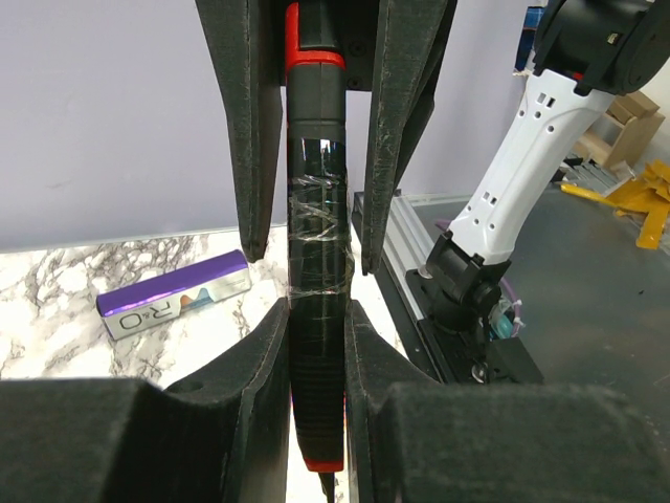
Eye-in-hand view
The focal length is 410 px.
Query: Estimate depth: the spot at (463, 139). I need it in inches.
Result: The depth is 30.0 inches.
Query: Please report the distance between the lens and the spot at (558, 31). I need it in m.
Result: Approximately 0.346 meters.
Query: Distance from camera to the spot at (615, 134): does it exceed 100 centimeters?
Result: yes
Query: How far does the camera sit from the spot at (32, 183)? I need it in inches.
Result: That's 23.8 inches.
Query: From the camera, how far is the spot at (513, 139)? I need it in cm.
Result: Maybe 40.7 centimeters.
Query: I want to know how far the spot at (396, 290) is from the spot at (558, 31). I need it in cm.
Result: Approximately 38.2 centimeters.
